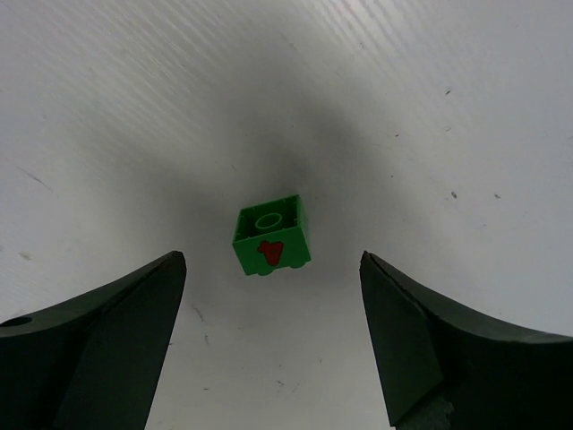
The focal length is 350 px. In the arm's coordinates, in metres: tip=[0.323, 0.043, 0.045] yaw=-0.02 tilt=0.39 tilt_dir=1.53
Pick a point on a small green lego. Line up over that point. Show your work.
Small green lego: pixel (271, 232)
Going straight down, the gripper lands at: (272, 249)
Gap right in the picture ≈ 0.000 m
Gap up in the picture ≈ 0.004 m
Picture right, in the arm's axes = (cos(yaw), sin(yaw)) = (cos(-0.02), sin(-0.02)) = (1.000, -0.020)
Picture up, in the arm's axes = (-sin(yaw), cos(yaw)) = (0.020, 1.000)
Move = gap right · picture right + gap up · picture up = 0.000 · (1.000, -0.020) + 0.004 · (0.020, 1.000) = (0.000, 0.004) m
New position = tip + move = (0.323, 0.043) + (0.000, 0.004) = (0.323, 0.047) m
Distance to move = √(0.000² + 0.004²) = 0.004 m
Lined up already (within 0.02 m)? 0.004 < 0.02, so yes
